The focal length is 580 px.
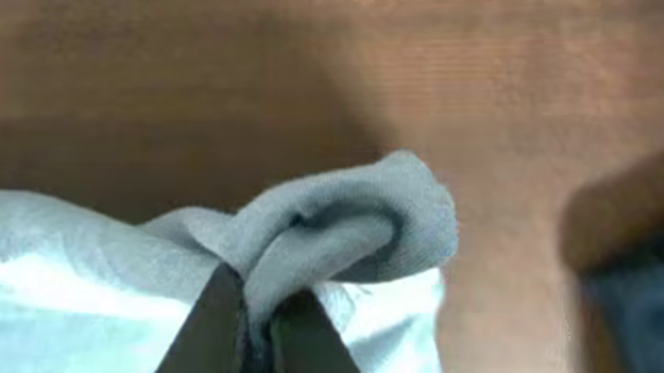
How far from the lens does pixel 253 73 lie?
0.822ft

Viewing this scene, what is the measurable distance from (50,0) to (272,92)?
0.388 feet

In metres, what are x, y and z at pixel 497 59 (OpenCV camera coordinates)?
(0.067, -0.053, 0.244)

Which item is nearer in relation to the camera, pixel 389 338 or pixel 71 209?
pixel 389 338

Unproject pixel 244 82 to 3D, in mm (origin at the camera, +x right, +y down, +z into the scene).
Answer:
(-39, -46, 251)

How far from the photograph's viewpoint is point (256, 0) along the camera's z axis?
0.815 feet

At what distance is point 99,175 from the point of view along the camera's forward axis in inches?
10.18

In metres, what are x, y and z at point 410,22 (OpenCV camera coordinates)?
(0.033, -0.070, 0.245)

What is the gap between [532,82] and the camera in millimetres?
244

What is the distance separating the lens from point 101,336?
0.805 feet

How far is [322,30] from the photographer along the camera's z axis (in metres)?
0.248

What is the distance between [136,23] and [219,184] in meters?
0.084

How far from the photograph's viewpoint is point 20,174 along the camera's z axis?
26.1 centimetres

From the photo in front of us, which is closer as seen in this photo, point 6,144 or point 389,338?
point 389,338

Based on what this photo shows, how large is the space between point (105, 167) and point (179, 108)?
0.149ft

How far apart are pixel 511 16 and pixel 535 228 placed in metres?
0.087

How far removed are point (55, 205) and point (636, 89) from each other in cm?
25.1

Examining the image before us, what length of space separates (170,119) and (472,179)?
0.134m

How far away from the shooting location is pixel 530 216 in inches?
9.75

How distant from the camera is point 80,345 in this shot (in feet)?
0.815
